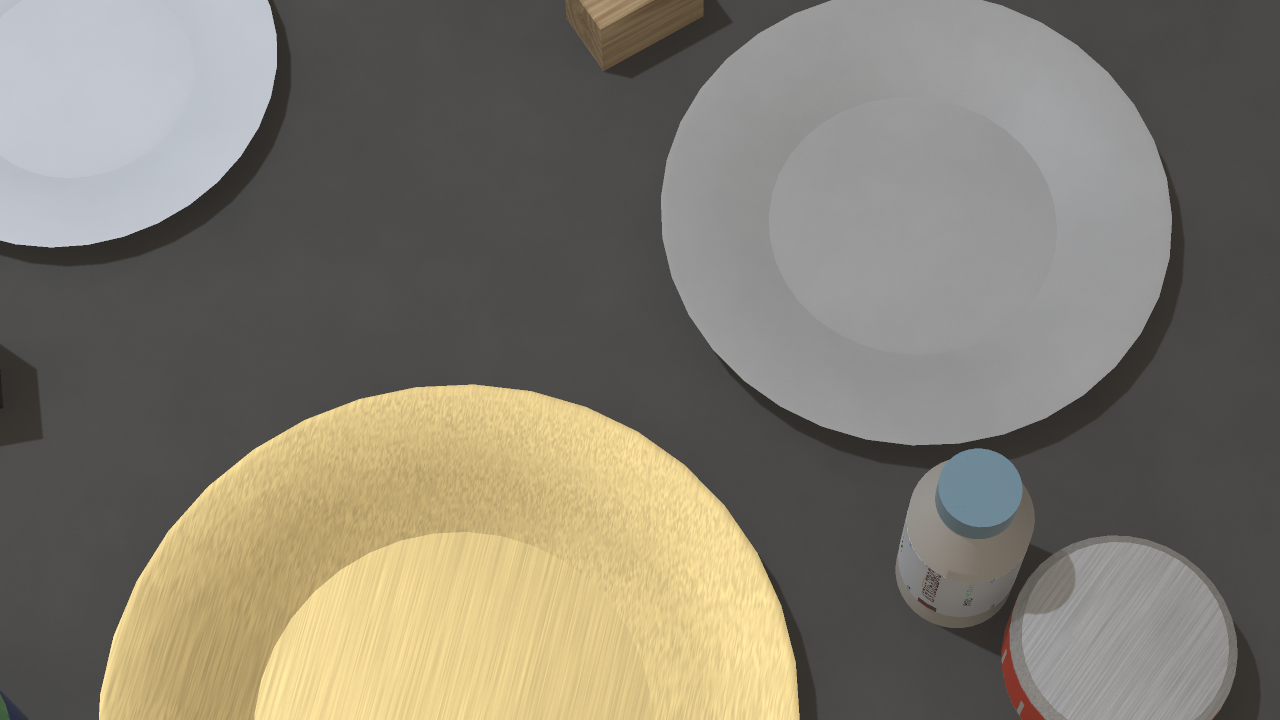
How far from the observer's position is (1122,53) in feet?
3.376

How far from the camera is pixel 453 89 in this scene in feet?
3.378

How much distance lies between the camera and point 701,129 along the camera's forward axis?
1.001m

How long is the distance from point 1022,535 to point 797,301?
16.2 centimetres

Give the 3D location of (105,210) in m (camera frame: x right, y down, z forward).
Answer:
(-0.224, -0.063, 0.997)

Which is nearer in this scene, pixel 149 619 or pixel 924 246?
pixel 149 619

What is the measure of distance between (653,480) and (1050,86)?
24.6cm

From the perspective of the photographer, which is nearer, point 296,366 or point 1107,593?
point 1107,593

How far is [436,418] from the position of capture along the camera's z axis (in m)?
0.949

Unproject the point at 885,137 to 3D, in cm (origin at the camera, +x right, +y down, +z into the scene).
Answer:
(10.4, -9.5, 101.1)

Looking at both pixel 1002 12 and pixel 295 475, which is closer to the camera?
pixel 295 475

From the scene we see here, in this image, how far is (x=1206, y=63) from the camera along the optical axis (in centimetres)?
102.6

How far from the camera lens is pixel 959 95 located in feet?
3.334

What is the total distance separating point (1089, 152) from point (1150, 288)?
0.226 ft

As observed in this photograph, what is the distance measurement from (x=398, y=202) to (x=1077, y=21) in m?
0.305

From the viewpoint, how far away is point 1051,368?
95.7 cm

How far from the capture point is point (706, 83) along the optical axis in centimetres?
100.7
